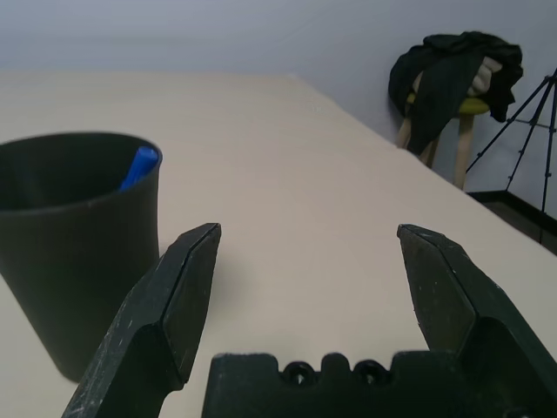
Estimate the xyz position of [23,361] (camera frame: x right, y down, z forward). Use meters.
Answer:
(-0.139, 0.086, 0.184)

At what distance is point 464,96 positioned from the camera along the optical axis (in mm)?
1255

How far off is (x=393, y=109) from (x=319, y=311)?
1.61m

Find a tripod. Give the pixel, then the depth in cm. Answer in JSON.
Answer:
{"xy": [531, 131], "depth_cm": 175.4}

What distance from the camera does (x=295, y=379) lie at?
0.204 feet

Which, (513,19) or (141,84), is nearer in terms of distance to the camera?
(141,84)

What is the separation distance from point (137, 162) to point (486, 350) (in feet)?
0.46

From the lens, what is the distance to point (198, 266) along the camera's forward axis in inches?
3.94

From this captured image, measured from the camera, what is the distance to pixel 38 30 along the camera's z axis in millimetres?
1163

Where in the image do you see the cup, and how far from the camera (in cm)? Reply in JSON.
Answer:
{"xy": [74, 245], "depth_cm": 12.0}

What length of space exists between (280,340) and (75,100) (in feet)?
2.09

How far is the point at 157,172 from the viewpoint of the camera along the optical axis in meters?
0.15

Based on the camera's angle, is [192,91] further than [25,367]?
Yes

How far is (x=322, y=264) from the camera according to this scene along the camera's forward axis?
0.899 ft

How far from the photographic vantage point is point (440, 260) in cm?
9.5

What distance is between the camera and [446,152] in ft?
6.14

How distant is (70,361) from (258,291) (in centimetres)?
12.0

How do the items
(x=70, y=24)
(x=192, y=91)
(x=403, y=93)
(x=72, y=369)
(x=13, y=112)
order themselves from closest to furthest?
(x=72, y=369)
(x=13, y=112)
(x=192, y=91)
(x=70, y=24)
(x=403, y=93)

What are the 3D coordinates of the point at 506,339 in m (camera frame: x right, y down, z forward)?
(0.049, 0.028, 0.072)
